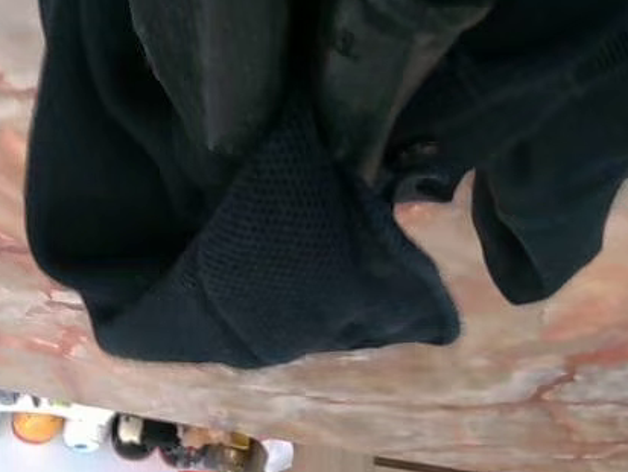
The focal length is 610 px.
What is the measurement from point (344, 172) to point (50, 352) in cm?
46.3

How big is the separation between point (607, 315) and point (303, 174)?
16.92 inches

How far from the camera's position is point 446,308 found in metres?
0.09

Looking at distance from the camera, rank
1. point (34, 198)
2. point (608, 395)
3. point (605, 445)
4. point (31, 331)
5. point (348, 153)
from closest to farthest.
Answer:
point (348, 153), point (34, 198), point (31, 331), point (608, 395), point (605, 445)

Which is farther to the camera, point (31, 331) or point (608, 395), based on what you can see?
point (608, 395)

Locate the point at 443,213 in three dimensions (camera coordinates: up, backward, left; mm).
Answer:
(12, -328, -67)

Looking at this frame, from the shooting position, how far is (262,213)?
0.224 feet

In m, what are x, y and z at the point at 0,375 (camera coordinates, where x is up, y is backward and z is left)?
(-0.127, -0.526, 0.286)

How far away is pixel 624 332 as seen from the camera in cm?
47.0

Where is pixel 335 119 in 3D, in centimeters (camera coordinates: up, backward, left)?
(1.2, -6.4, -0.2)

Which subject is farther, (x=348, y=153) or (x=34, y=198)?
(x=34, y=198)

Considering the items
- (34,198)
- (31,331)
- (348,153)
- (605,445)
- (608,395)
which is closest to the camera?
(348,153)

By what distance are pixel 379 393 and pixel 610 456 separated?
381 millimetres

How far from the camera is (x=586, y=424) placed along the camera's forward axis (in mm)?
675

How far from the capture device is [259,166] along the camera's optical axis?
0.07 meters

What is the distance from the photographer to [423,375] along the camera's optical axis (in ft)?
1.80

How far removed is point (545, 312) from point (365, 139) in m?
0.40

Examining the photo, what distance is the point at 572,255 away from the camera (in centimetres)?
25.9

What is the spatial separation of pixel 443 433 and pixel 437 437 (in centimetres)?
1.4

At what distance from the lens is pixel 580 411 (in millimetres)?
637

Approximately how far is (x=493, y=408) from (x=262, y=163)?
615 mm

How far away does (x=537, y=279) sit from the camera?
0.28 m
